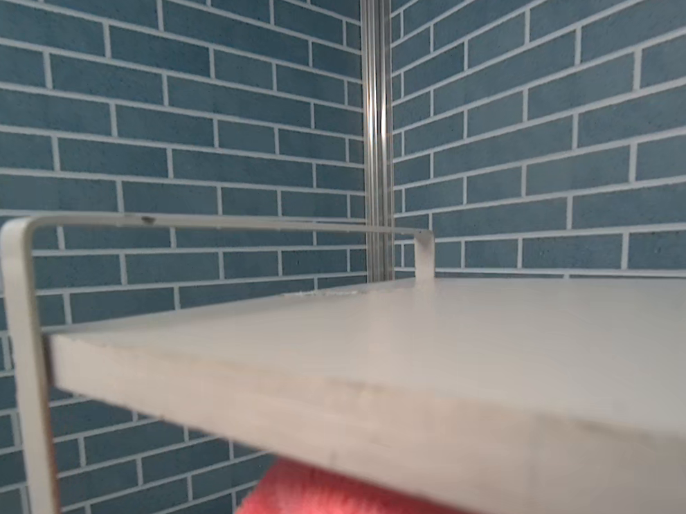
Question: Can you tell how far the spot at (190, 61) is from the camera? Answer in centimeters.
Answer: 63.2 cm

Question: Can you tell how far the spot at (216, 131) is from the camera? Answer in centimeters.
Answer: 65.1 cm

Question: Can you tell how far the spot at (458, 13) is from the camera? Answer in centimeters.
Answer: 68.2 cm

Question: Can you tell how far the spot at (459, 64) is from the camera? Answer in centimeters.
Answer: 68.0 cm

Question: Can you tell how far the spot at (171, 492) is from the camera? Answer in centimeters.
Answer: 59.9 cm

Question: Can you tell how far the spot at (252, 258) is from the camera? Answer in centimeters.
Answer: 67.9 cm

